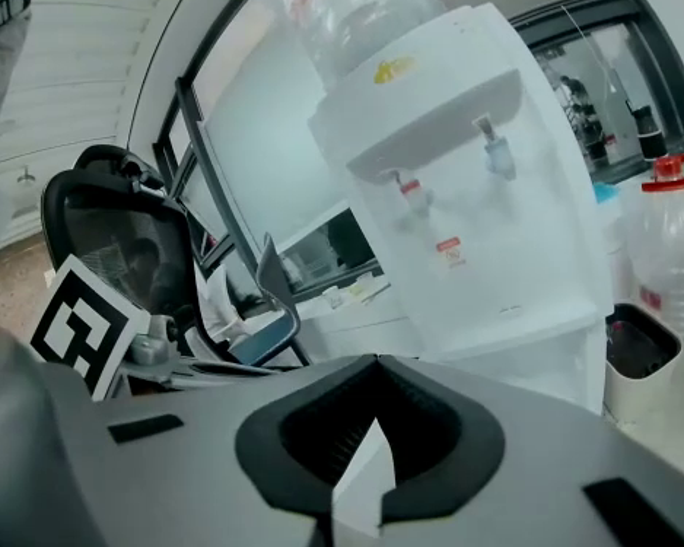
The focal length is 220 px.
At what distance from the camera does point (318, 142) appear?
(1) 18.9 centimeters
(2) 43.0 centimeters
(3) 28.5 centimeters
3
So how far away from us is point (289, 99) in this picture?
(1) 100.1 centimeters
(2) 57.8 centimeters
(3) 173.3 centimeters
1
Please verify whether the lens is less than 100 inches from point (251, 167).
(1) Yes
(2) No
1
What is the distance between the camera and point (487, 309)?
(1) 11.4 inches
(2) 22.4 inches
1
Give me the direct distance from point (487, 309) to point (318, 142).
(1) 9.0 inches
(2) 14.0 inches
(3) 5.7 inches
2
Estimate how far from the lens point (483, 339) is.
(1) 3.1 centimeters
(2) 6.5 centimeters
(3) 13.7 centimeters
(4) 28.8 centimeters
4
